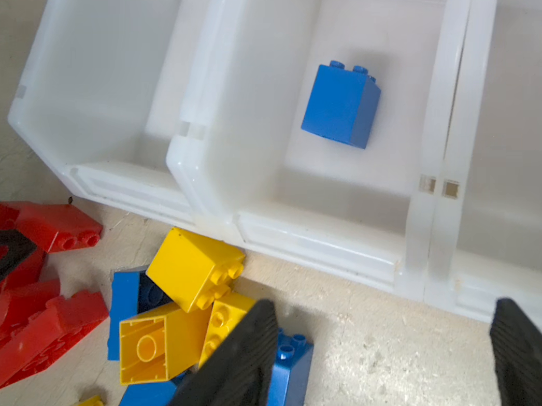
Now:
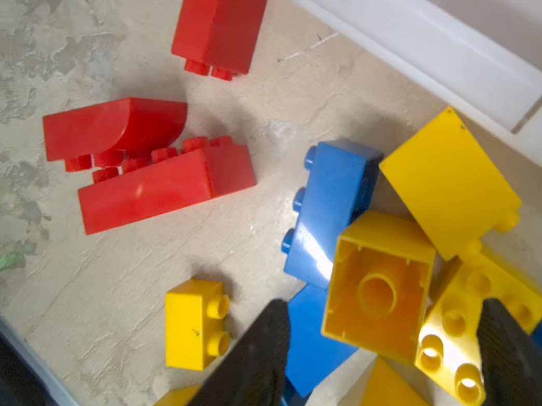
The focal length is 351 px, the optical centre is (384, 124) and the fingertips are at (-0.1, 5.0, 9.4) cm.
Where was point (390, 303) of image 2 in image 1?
[153, 349]
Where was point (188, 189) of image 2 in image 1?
[51, 333]
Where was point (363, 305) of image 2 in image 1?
[140, 357]
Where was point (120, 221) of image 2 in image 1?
[17, 376]
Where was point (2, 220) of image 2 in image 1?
out of view
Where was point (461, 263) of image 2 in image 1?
[206, 311]
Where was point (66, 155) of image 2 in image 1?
out of view
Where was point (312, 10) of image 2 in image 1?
[99, 201]
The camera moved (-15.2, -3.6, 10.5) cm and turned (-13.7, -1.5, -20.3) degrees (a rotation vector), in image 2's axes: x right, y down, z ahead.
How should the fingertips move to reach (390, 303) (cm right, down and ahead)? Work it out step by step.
Match in image 1: (153, 349)
Lens distortion: small
With the camera's turn undone = (153, 349) rotated by (13.7, 1.5, 20.3) degrees = (142, 164)
Parallax in x = 142 - 390 = -248 px
Pixels from centre = 142 - 384 = -242 px
Depth = (focal length × move right - pixels from centre × move ahead) / parallax = (351 × (-15.2) - (-242) × 10.5) / (-248) = (-5335.2 - (-2541)) / (-248) = -2794.2 / (-248) = 11.3 cm
Right of the camera ≈ 0.2 cm
Down from the camera ≈ 5.4 cm
Offset = (right, down, depth) - fingertips = (0.2, 5.4, 11.3) - (-0.1, 5.0, 9.4) = (0.3, 0.4, 1.9) cm
If I closed now, would that point be between the fingertips? maybe
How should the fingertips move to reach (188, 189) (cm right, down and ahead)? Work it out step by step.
Match in image 1: (51, 333)
Lens distortion: small
With the camera's turn undone = (51, 333) rotated by (13.7, 1.5, 20.3) degrees = (56, 119)
Parallax in x = 56 - 188 = -132 px
Pixels from centre = 56 - 384 = -328 px
Depth = (focal length × move right - pixels from centre × move ahead) / parallax = (351 × (-15.2) - (-328) × 10.5) / (-132) = (-5335.2 - (-3444)) / (-132) = -1891.2 / (-132) = 14.3 cm
Right of the camera ≈ -7.9 cm
Down from the camera ≈ 2.5 cm
Offset = (right, down, depth) - fingertips = (-7.9, 2.5, 14.3) - (-0.1, 5.0, 9.4) = (-7.8, -2.5, 4.9) cm
If I closed now, would that point be between the fingertips? no
